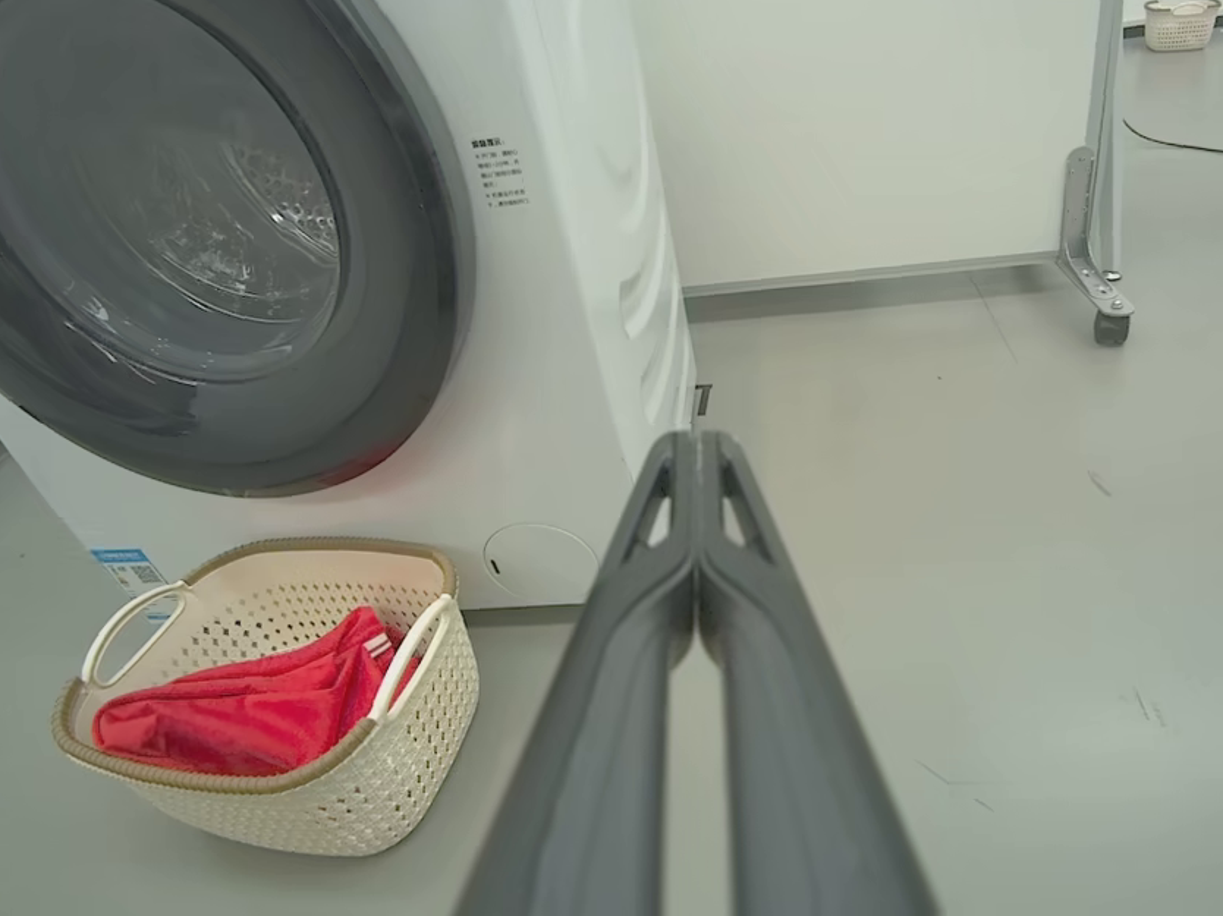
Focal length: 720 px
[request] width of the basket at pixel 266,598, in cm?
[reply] 32.9 cm
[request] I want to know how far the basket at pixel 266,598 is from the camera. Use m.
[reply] 0.712 m
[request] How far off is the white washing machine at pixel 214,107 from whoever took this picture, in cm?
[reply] 49.7 cm
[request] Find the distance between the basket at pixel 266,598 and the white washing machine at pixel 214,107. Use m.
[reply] 0.453 m
